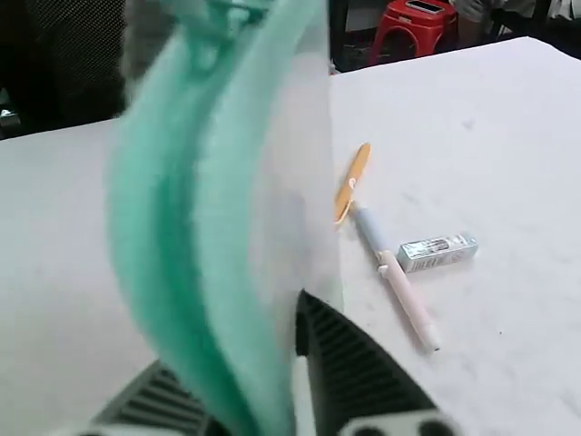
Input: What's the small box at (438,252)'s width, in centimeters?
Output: about 2.0 cm
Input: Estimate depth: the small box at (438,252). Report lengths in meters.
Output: about 0.305 m
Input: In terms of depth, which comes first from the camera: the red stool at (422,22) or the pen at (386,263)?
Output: the pen
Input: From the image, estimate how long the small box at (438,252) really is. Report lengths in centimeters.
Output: about 6.0 cm
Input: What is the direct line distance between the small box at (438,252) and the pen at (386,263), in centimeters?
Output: about 4.0 cm
